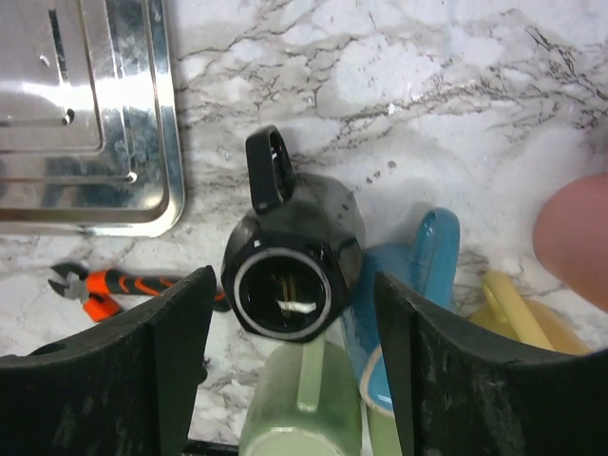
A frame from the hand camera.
If a bug swapped left and right in a detector, which object would it wrongly call the left one, the yellow mug at column 518, row 318 or the black mug at column 294, row 251?
the yellow mug
Sweeping the gripper from the image's right edge toward its left edge, which object does it meet first, the black mug at column 294, row 251 or the yellow mug at column 518, row 318?
the yellow mug
